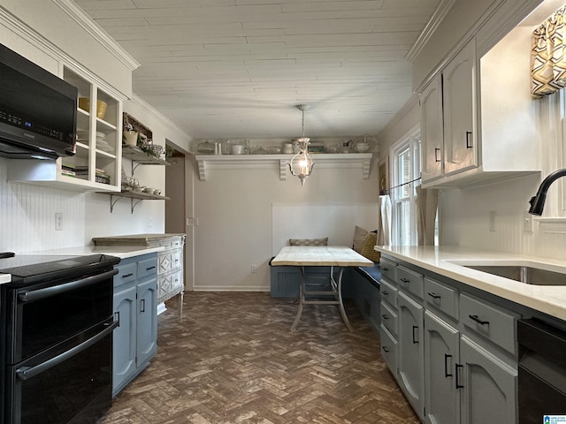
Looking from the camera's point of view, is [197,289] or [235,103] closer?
[235,103]

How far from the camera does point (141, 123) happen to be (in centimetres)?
375

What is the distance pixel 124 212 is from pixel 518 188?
3.34 meters

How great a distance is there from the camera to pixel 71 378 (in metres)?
1.61

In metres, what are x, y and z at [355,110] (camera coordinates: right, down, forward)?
(0.91, -1.27, 4.15)

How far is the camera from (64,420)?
1.54 m

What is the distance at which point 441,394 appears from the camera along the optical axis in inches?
60.2

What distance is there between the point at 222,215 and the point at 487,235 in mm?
4142

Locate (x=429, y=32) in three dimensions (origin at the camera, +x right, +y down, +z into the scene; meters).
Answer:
(1.02, -1.25, 2.31)

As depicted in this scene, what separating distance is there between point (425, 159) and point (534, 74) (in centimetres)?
93

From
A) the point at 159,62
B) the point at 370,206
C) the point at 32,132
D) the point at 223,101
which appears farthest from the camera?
the point at 370,206

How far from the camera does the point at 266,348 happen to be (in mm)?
3018

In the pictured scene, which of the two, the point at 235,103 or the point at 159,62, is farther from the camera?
the point at 235,103

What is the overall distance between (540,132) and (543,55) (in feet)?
1.25

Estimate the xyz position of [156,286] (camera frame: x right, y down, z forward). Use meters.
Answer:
(-1.03, 0.61, 2.70)

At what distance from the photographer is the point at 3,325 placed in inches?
51.8

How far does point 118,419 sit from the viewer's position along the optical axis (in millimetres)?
1928

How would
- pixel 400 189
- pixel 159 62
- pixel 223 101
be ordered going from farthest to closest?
pixel 400 189 → pixel 223 101 → pixel 159 62

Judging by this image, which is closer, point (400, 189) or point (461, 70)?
point (461, 70)

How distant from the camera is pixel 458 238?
2621 millimetres

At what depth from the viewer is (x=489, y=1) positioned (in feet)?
5.46

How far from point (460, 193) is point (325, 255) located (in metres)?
1.49

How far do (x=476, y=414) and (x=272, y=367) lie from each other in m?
1.66
